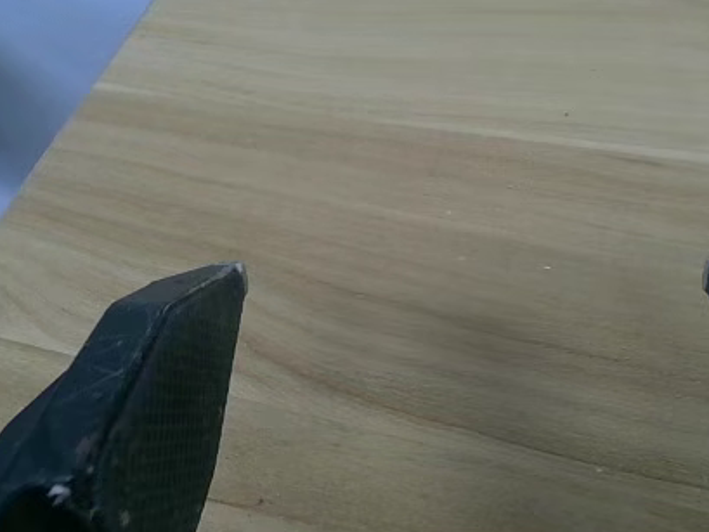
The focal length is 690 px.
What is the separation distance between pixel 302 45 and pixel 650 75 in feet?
0.365

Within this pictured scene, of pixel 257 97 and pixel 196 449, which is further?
pixel 257 97

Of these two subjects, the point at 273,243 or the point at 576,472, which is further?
the point at 273,243

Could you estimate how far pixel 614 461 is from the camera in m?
0.129

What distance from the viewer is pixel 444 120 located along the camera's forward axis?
193mm

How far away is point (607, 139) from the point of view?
6.86 inches

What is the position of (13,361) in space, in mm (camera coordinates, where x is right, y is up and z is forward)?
(-85, -24, 181)

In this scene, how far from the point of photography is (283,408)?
0.154 meters

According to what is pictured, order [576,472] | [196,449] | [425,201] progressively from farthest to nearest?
[425,201], [576,472], [196,449]

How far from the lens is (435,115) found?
0.194 m

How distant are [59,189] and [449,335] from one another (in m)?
0.130

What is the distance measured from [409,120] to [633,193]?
67 millimetres

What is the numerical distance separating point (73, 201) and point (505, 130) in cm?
12.7

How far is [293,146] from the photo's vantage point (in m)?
0.202

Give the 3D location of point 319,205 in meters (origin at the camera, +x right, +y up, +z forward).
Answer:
(-0.009, 0.016, 0.186)

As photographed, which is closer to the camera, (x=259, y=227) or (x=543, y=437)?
(x=543, y=437)

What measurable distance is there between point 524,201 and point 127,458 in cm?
12.6

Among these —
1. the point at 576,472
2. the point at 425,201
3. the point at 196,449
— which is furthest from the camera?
the point at 425,201

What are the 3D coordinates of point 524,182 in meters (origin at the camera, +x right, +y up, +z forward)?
(0.043, 0.021, 0.173)

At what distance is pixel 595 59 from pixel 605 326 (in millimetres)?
89

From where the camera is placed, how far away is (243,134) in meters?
0.210

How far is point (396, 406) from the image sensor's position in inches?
5.81

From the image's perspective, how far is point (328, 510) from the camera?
0.139 m
